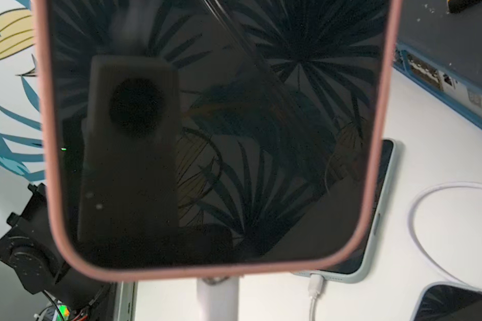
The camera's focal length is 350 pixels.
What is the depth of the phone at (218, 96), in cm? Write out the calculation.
Real size ≈ 7.0 cm
Opposite edges: (40, 96), (388, 96)
Apparent size = 388 − 40 = 348 px
Depth = focal length × real size / apparent size = 350 × 7.0 / 348 = 7.0 cm
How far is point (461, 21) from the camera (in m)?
0.332
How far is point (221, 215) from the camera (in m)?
0.075
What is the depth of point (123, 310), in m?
0.410
